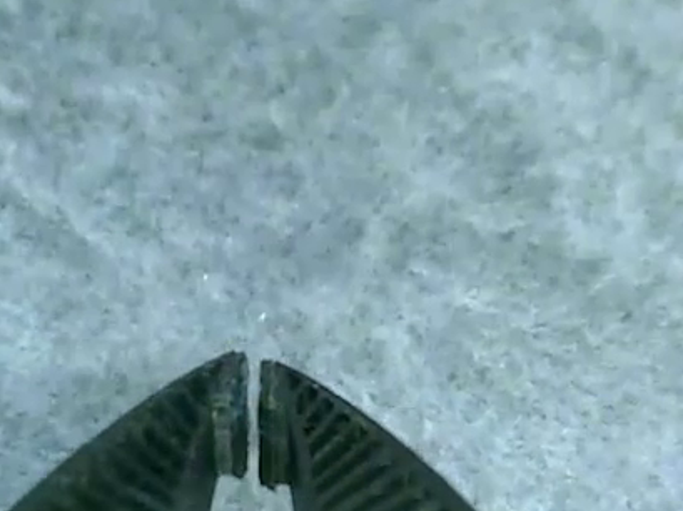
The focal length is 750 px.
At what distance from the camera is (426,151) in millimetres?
124

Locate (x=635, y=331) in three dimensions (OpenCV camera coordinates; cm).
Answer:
(5.1, 1.3, 13.4)

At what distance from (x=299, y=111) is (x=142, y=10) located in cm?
2.9

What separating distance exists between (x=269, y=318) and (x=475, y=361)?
0.121 feet

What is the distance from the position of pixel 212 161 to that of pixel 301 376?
0.124 feet

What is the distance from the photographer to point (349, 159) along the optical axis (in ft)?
0.406

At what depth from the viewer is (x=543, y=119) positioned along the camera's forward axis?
0.124 meters

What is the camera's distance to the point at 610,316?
5.24 inches

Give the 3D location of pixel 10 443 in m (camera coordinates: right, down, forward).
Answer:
(-0.058, 0.033, 0.130)

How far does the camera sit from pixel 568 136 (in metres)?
0.125

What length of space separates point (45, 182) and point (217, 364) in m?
0.041

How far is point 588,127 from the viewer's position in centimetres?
12.5

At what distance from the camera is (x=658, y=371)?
0.449 ft

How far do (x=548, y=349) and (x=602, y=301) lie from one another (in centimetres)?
1.2

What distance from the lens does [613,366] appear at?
0.447ft

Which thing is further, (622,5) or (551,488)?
(551,488)

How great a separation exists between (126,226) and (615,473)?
0.099 metres

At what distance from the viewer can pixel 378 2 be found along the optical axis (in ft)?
0.389

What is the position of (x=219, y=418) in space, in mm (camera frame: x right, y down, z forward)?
(-18, 23, 108)
